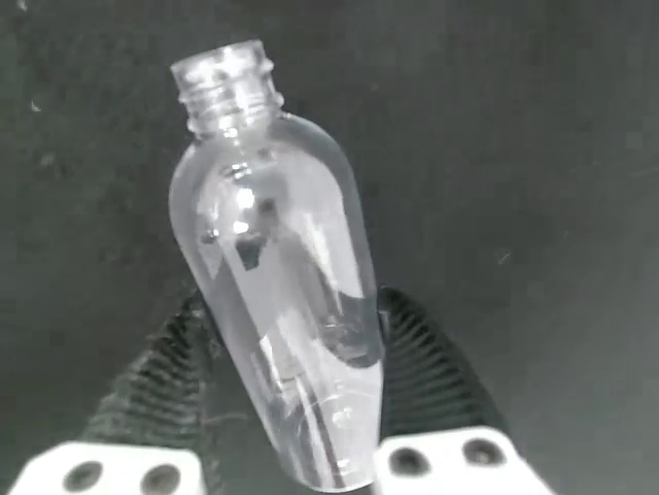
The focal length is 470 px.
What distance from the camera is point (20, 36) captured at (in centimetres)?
10.1

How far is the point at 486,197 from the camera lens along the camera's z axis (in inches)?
5.45

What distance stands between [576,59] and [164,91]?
109 millimetres

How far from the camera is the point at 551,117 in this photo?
13.3 centimetres

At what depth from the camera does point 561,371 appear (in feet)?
0.554

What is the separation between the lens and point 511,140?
0.134 meters

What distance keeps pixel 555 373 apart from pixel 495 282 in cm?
4.8

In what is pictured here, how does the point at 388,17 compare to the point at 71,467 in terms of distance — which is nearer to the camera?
the point at 71,467

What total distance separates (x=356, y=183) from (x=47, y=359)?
0.098m

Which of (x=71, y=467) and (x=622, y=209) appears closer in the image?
(x=71, y=467)

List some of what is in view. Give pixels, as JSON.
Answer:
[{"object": "capless bottle", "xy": [273, 259]}]

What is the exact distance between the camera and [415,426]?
87 mm

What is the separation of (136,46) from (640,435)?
22.7cm

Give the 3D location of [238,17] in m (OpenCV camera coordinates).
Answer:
(-0.020, -0.052, 0.108)

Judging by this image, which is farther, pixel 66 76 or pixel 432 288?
pixel 432 288

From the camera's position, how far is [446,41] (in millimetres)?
120

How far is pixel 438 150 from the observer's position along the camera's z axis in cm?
13.0

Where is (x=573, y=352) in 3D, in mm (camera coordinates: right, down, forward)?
(88, 39, 166)
